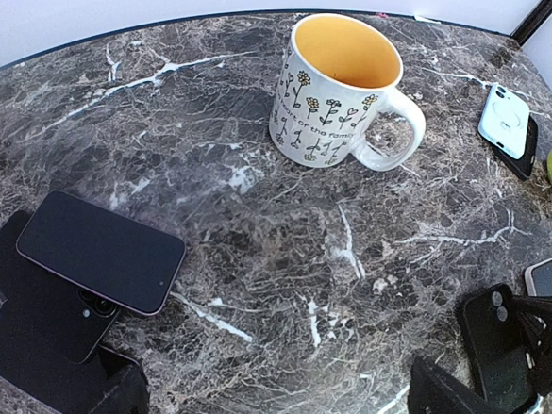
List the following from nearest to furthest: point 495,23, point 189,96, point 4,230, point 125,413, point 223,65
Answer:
point 125,413
point 4,230
point 189,96
point 223,65
point 495,23

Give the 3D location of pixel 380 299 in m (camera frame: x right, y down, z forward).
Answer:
(0.094, 0.083, 0.273)

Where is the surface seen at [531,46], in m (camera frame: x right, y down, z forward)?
(0.638, -0.403, 0.563)

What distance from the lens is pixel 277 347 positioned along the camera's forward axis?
0.244 m

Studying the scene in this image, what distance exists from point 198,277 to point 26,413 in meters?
0.207

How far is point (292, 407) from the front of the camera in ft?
0.745

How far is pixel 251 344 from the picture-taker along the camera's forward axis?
0.242m

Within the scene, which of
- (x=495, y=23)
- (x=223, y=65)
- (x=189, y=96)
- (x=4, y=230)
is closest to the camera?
(x=4, y=230)

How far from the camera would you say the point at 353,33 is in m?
0.238

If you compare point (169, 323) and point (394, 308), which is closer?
point (169, 323)

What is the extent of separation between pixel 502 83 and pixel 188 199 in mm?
549

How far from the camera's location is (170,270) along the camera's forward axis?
0.240m

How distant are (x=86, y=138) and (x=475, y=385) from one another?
18.40 inches

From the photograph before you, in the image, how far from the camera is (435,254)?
0.981 feet

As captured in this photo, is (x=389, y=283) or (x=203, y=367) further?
(x=389, y=283)

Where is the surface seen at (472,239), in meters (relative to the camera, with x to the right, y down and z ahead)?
(0.218, 0.034, 0.314)

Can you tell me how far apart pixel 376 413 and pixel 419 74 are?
1.370 ft

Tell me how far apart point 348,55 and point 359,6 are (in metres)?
0.286

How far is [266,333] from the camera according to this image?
0.247 metres

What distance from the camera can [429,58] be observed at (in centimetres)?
42.0

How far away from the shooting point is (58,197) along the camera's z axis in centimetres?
24.6

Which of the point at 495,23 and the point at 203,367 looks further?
the point at 495,23

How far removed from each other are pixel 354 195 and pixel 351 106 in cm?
11.2
